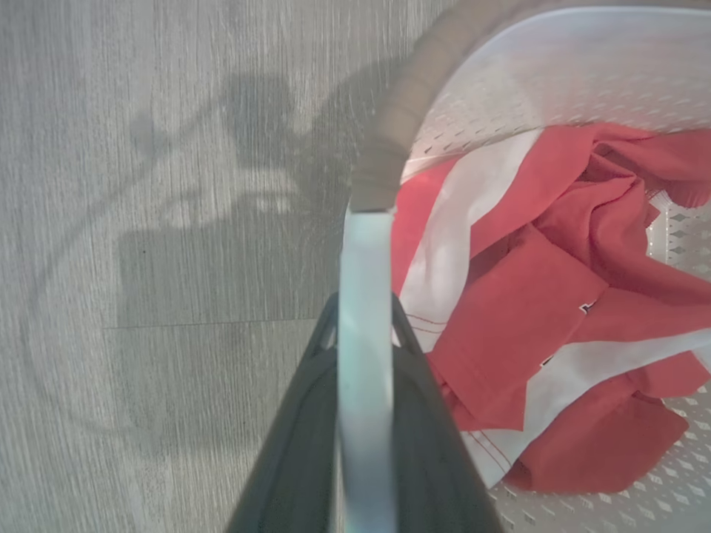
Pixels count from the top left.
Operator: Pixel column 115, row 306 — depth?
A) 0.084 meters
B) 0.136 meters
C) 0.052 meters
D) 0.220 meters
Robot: D
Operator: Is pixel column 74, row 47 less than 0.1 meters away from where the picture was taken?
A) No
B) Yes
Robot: A
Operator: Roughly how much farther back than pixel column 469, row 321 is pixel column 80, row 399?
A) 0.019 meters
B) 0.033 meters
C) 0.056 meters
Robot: B
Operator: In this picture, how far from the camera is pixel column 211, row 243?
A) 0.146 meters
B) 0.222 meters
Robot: B
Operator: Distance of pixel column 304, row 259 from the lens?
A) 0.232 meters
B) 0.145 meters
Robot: A
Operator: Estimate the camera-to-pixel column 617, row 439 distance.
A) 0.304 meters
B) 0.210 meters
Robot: B
